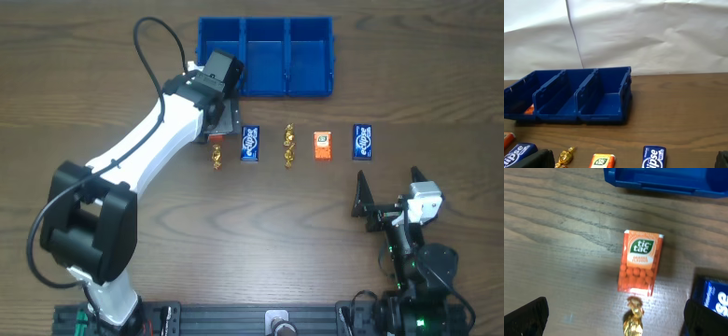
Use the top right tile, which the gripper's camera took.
The side offset from the fingertips to the blue tray located at <602, 109> works out to 0.09 metres left.
Along the gripper's pointing direction, the blue tray located at <602, 109> lies ahead of the fingertips by 0.31 metres.
